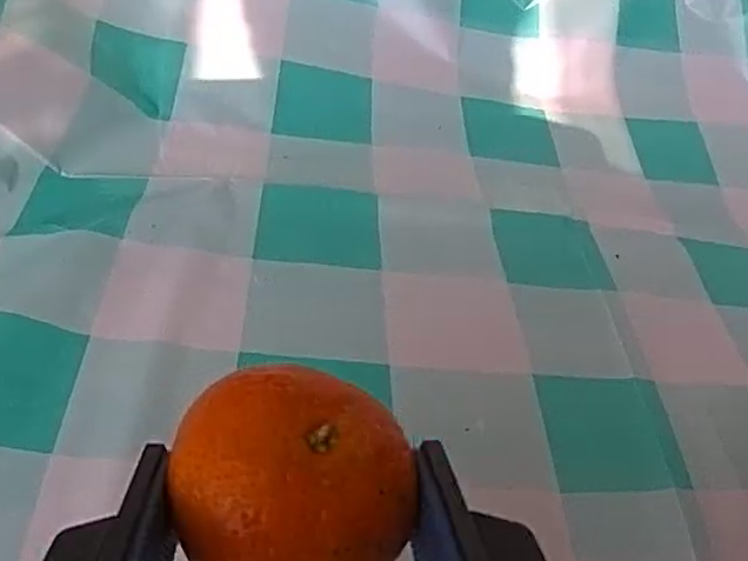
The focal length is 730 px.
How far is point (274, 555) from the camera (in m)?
0.099
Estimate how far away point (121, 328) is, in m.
0.272
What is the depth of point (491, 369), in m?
0.273
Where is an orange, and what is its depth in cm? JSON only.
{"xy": [289, 471], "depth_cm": 10.1}
